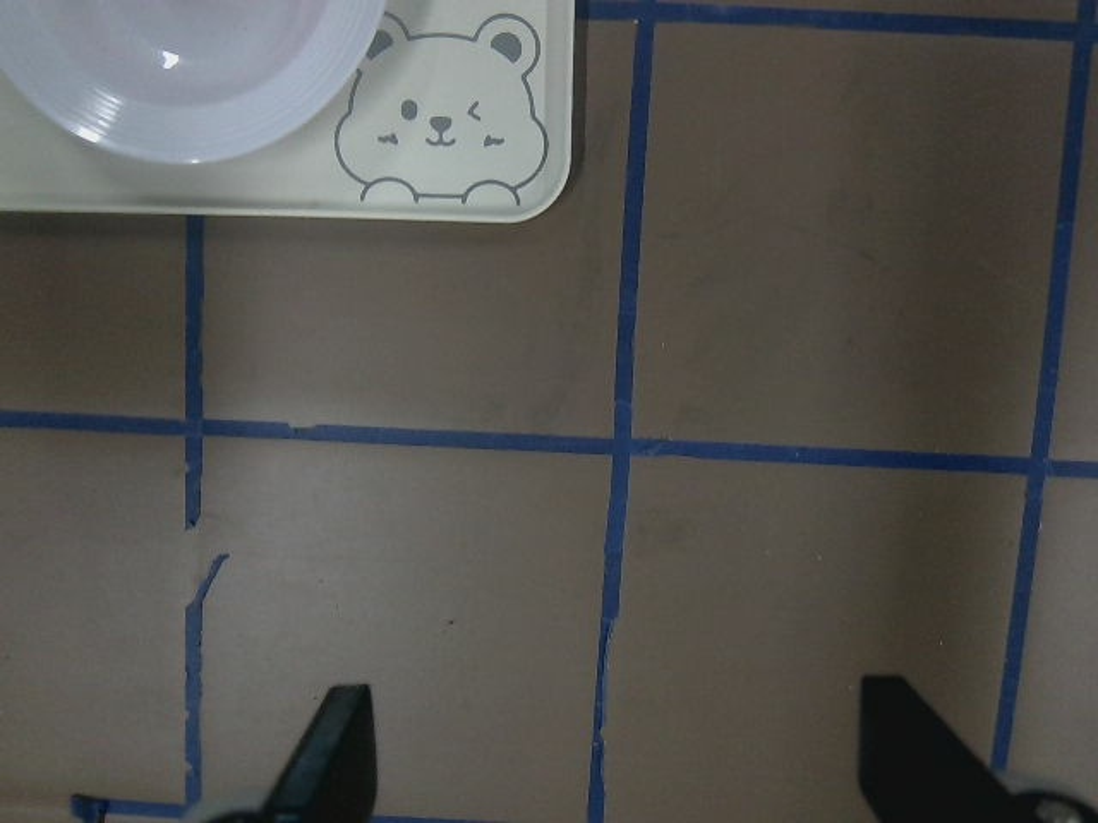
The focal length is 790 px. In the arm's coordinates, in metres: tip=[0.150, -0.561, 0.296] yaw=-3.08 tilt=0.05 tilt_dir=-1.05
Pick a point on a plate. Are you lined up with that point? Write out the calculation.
Plate: at (162, 81)
Going straight down, the gripper lands at: (587, 488)
Error right in the image ~ -0.227 m
Error up in the image ~ 0.227 m
Image right, in the arm's axes = (cos(yaw), sin(yaw)) = (cos(-3.08), sin(-3.08)) = (-0.998, -0.062)
Image up, in the arm's axes = (-sin(yaw), cos(yaw)) = (0.062, -0.998)
Move = error right * image right + error up * image up = -0.227 * (-0.998, -0.062) + 0.227 * (0.062, -0.998) = (0.241, -0.212) m
Goal = tip + move = (0.150, -0.561) + (0.241, -0.212) = (0.391, -0.773) m
Length of the move = sqrt(0.241**2 + (-0.212)**2) = 0.321 m
Lined up (within 0.02 m)? 0.321 >= 0.02, so no
